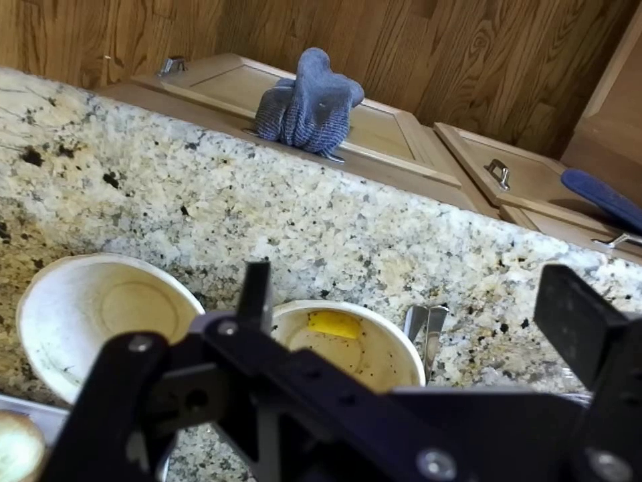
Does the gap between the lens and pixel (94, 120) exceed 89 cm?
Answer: no
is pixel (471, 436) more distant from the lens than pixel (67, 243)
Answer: no
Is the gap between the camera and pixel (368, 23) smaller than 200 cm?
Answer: yes
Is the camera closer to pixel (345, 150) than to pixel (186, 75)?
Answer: yes
